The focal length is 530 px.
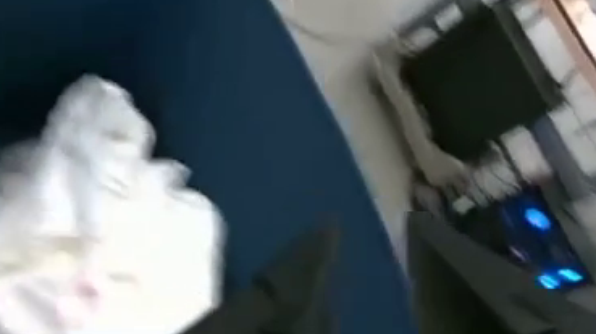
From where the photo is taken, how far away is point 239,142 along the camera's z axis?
1.302 feet

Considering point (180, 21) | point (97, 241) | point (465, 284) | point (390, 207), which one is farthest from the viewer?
point (390, 207)

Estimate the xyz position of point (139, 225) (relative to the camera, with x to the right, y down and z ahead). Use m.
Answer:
(-0.113, 0.041, 0.380)

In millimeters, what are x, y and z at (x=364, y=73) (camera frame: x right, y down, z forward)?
(329, -465, 2547)

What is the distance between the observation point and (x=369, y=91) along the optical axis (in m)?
2.50

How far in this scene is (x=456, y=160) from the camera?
2.44 metres

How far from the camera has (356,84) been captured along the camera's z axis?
245.7 cm

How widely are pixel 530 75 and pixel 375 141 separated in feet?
2.35

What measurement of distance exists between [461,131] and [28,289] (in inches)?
89.03

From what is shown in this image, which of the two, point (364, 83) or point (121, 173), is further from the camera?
point (364, 83)

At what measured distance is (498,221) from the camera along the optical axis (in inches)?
101.07

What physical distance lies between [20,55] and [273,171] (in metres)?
0.22

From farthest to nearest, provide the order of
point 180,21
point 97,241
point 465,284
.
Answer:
point 180,21, point 97,241, point 465,284

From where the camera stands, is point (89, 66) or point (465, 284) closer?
point (465, 284)

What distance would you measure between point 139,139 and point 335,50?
2.15 m

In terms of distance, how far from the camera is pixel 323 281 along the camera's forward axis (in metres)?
0.08

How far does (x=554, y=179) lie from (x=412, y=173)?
75.8cm

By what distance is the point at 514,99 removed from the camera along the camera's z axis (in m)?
2.19

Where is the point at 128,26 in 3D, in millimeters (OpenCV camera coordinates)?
(-137, -114, 421)

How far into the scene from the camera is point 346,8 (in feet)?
8.87

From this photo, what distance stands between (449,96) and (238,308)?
2431 millimetres

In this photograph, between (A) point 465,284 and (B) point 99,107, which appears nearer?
(A) point 465,284

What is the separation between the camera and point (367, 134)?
7.703 feet
